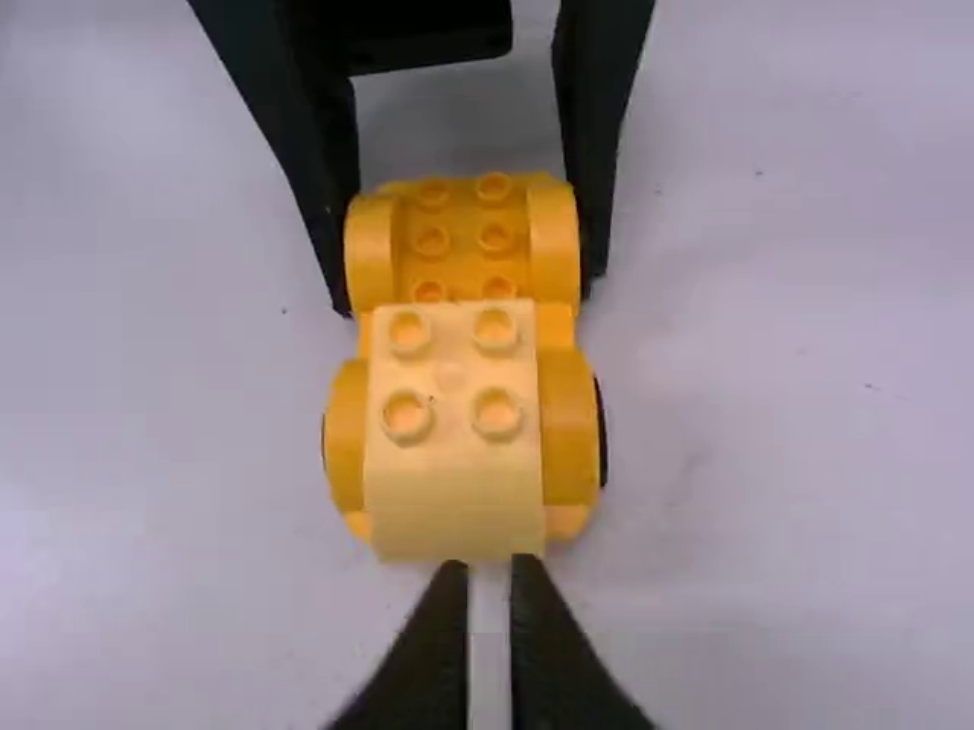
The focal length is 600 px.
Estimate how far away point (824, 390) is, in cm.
15.0
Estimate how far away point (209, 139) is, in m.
0.205
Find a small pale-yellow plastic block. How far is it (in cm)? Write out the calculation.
Location: (451, 470)
Opposite edges: (364, 436), (541, 427)
Size in the image = √((541 - 364)² + (436 - 427)²) = 177 px
Real size ≈ 3.3 cm
Depth = focal length × real size / size in the image = 600 × 3.3 / 177 = 11.2 cm
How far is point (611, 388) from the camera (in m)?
0.154
